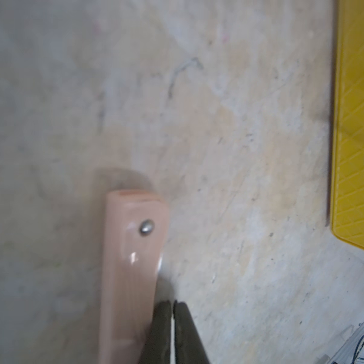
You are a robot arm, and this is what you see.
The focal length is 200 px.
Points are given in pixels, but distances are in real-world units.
- pixel (7, 294) to pixel (202, 163) dist: 8 cm
- pixel (92, 296) range from camera: 7 cm
- deeper of pixel (34, 322) and pixel (268, 261): pixel (268, 261)
- point-to-point distance pixel (268, 261)–pixel (346, 57): 12 cm
- pixel (284, 202) to pixel (7, 294) depth separation: 8 cm
